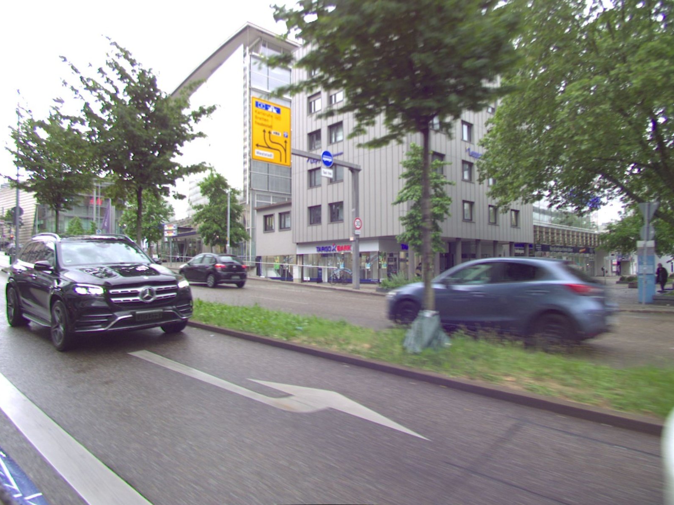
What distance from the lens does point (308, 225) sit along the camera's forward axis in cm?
3545

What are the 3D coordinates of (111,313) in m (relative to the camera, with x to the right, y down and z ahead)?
(-3.35, 0.88, 6.20)

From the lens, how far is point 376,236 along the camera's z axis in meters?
29.7

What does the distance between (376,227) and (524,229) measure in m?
17.3

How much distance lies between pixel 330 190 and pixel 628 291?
93.4 feet

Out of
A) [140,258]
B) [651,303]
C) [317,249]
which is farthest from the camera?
[317,249]

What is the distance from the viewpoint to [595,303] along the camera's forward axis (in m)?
6.04

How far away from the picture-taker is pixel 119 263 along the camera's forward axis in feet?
28.2

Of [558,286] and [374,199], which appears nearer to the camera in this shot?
[558,286]

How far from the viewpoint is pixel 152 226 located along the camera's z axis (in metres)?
43.5

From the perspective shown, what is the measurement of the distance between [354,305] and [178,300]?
304 inches

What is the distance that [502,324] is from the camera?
6.86 metres

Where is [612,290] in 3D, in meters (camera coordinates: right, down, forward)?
(3.87, 0.52, 5.97)

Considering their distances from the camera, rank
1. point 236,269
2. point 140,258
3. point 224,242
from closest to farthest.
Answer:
1. point 140,258
2. point 236,269
3. point 224,242

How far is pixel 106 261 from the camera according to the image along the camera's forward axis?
27.6ft

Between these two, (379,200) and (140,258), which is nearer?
(140,258)

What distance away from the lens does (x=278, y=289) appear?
20785mm

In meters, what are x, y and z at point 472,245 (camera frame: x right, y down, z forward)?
(12.39, -0.60, 38.60)

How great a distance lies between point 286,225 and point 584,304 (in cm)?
3476

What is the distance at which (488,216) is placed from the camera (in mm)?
34880

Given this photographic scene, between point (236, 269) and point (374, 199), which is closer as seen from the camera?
point (236, 269)

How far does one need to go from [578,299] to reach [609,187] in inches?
998

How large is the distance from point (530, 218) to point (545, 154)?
23411 mm
